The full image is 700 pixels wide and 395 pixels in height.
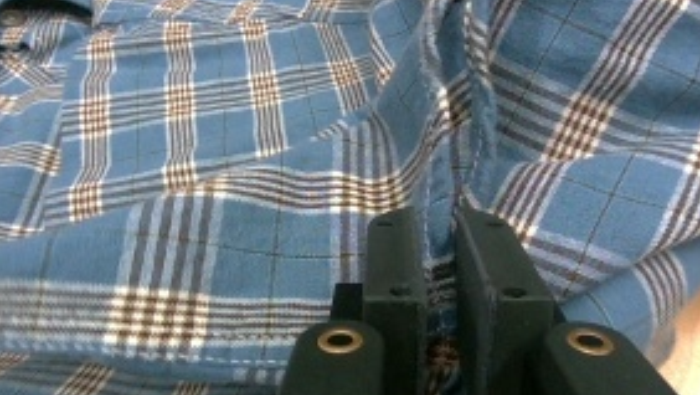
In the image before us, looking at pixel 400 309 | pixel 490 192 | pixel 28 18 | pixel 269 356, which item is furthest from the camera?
pixel 28 18

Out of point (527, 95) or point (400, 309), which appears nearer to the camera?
point (400, 309)

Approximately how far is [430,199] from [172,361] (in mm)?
62

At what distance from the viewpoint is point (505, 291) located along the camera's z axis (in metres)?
0.075

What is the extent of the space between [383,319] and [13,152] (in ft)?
0.627

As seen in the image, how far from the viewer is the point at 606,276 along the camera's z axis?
114 mm

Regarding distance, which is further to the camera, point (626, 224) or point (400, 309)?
point (626, 224)

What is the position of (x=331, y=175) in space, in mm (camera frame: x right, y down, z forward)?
(-5, -6, 143)

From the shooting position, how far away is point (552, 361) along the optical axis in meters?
0.065

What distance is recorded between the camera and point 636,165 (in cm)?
12.8

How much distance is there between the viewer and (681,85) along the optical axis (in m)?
0.133

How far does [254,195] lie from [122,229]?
30 mm

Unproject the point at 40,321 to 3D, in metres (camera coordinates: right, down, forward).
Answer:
(-0.062, 0.025, 0.111)

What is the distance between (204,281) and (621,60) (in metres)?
0.116

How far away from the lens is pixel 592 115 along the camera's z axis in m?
0.142

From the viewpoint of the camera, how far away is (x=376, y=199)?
137 millimetres

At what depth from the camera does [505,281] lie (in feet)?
0.250

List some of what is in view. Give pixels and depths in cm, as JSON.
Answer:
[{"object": "shirt", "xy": [227, 98], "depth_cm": 21.4}]
